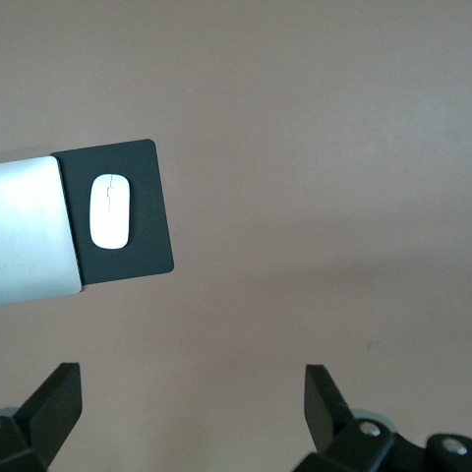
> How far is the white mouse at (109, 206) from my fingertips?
The gap is 0.444 meters.
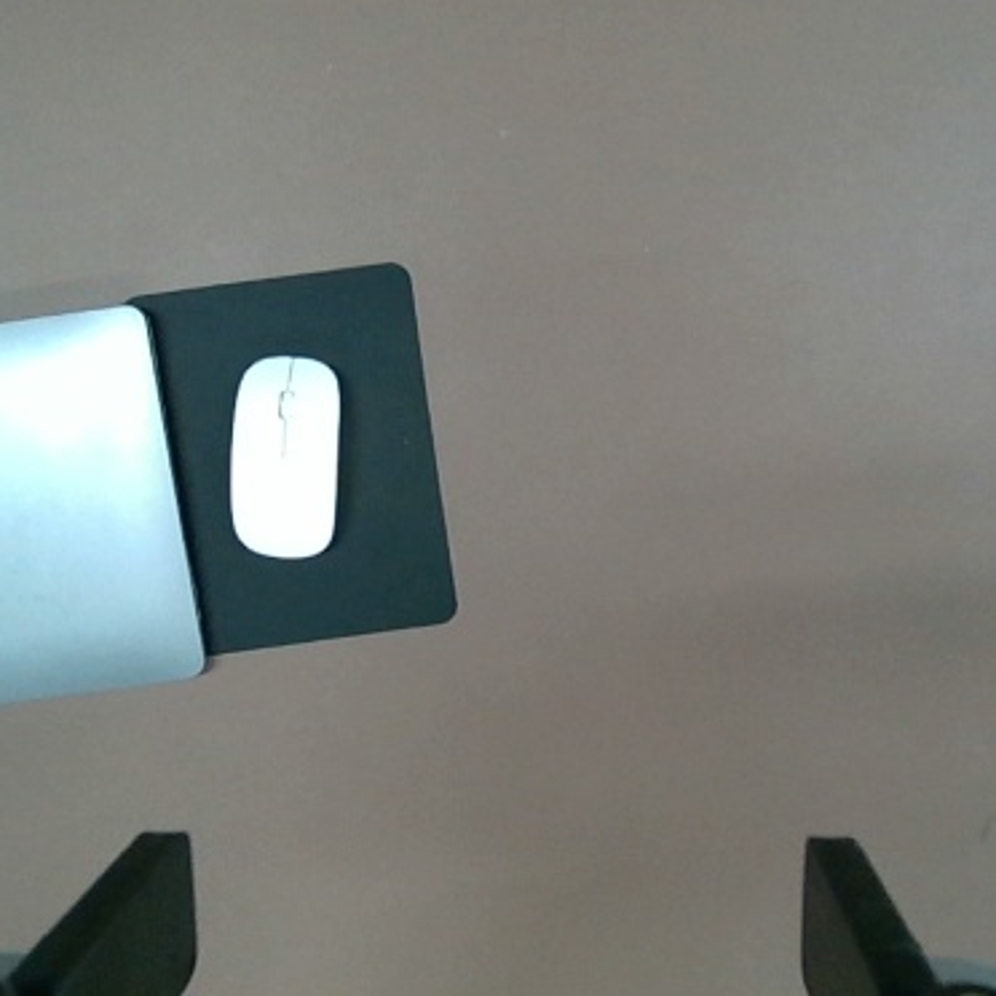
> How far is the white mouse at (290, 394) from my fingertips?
The gap is 0.449 meters.
